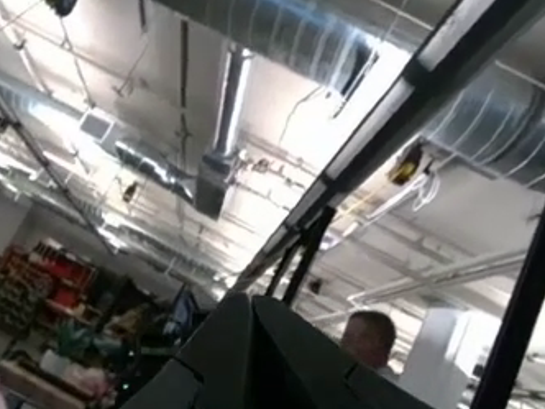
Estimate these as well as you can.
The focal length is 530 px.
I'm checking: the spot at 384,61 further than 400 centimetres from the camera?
no
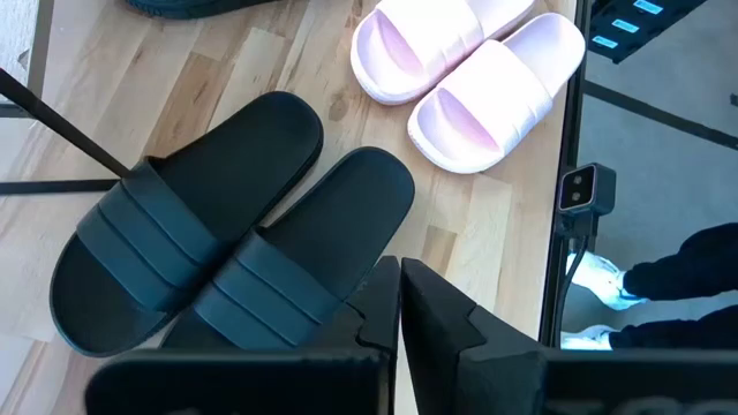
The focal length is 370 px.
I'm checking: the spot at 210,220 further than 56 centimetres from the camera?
no
